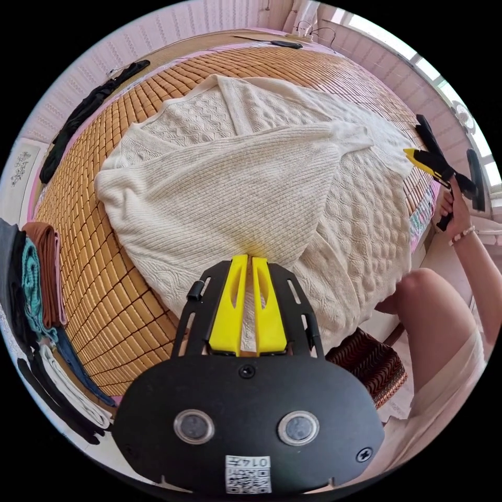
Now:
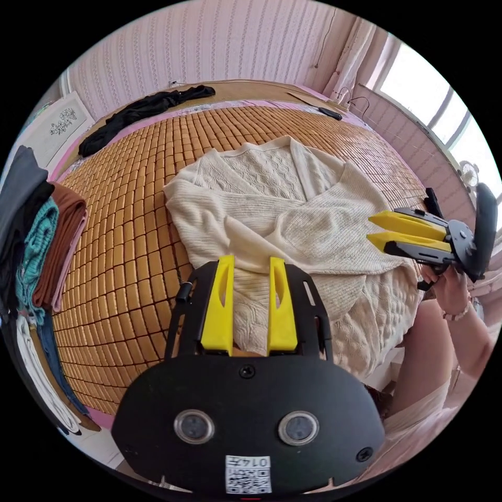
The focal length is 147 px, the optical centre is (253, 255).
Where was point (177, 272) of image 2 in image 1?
[120, 255]
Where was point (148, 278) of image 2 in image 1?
[104, 268]
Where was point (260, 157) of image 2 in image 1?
[182, 108]
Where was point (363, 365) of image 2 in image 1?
[335, 326]
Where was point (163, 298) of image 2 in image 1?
[117, 281]
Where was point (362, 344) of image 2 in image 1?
[327, 301]
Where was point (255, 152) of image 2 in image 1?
[175, 105]
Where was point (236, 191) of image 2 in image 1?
[154, 156]
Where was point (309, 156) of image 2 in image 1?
[245, 87]
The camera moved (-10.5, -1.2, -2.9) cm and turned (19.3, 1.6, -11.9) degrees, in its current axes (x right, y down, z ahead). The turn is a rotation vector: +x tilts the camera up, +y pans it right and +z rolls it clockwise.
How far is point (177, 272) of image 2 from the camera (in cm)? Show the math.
Match in image 1: (120, 255)
Lens distortion: too large to triangulate
Depth by eye ≈ 19.3 cm
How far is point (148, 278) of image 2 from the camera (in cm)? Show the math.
Match in image 1: (104, 268)
Lens distortion: too large to triangulate
Depth by eye ≈ 18.7 cm
